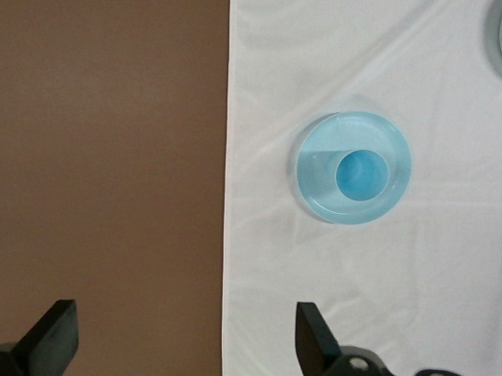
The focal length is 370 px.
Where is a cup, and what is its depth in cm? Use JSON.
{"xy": [362, 176], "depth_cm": 60.0}
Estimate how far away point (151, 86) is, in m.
0.600
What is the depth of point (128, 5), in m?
0.580
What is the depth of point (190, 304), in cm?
66.0
